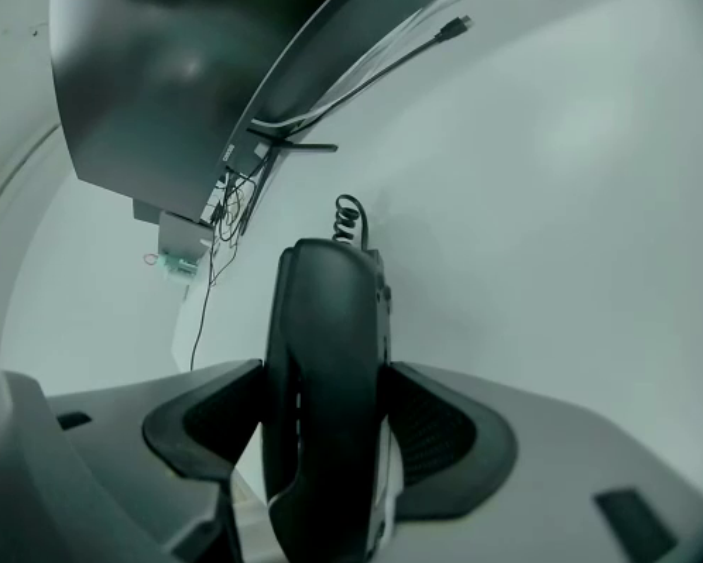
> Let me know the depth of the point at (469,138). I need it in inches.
Approx. 5 inches.
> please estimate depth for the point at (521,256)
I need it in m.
Approx. 0.10 meters.
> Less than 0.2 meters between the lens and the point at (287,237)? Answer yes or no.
No.
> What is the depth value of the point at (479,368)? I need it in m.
Approx. 0.11 meters.
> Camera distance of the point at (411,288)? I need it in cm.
Approx. 15 centimeters.
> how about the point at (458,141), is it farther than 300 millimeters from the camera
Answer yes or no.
No.
